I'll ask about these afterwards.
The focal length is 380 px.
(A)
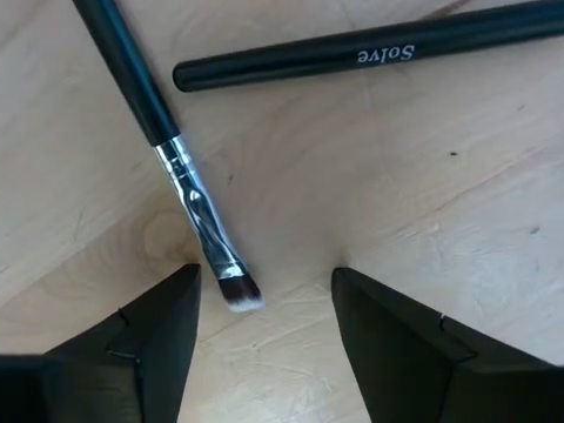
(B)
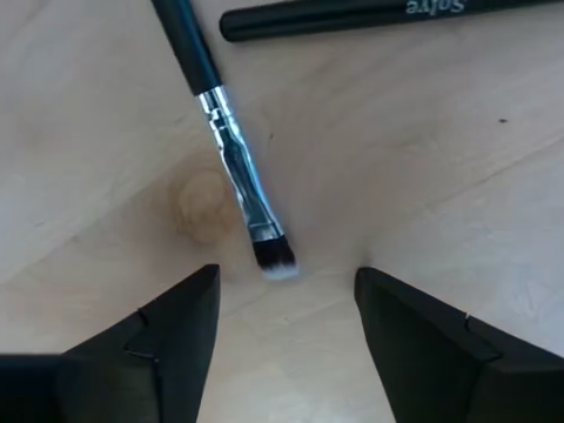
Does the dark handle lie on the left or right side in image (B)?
left
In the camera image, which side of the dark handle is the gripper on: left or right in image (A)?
left
